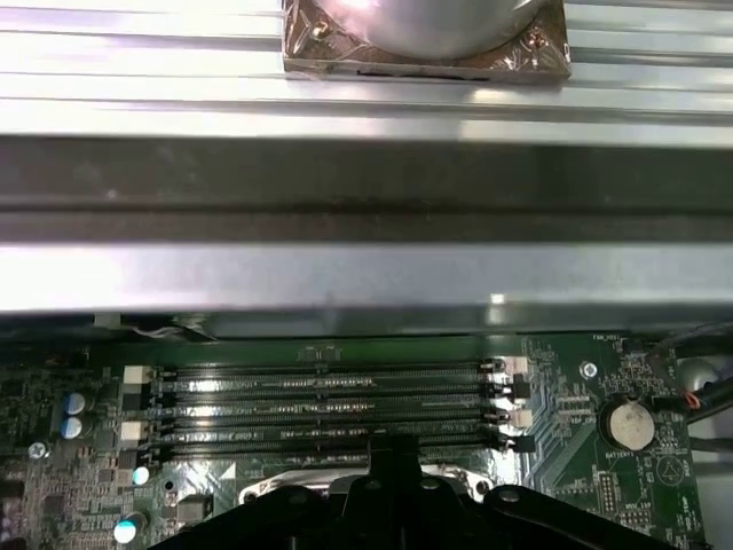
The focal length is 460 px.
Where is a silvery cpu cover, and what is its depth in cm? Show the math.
Location: (510, 40)
Opposite edges: (284, 41), (566, 41)
Span in the image = 566 - 284 = 282 px
Real span: about 15.6 cm
Depth = focal length * real span / span in the image = 460 * 15.6 / 282 = 25.4 cm
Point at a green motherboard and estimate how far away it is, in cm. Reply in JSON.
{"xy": [158, 434], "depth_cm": 17.2}
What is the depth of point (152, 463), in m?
0.173
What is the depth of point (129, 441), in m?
0.164
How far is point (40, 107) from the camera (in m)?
0.230
